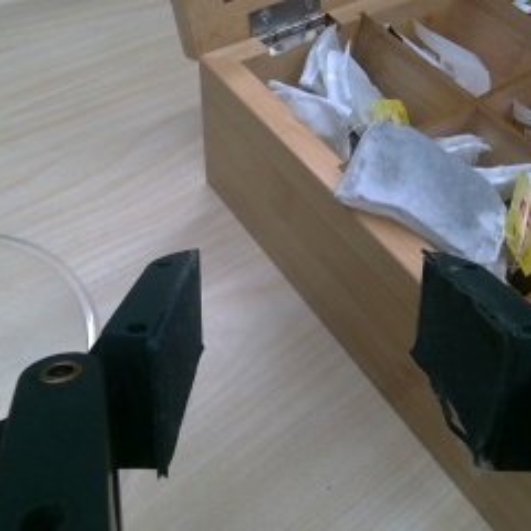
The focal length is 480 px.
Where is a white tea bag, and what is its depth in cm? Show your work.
Location: (410, 182)
Edges: (355, 154), (503, 225)
Size in pixels = sqrt((503 - 355)^2 + (225 - 154)^2) = 164 px
Physical size: about 5.5 cm
Depth = focal length * physical size / size in pixels = 480 * 5.5 / 164 = 16.1 cm
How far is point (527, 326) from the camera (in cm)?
7.4
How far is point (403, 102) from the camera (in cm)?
21.8
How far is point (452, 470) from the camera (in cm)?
17.9
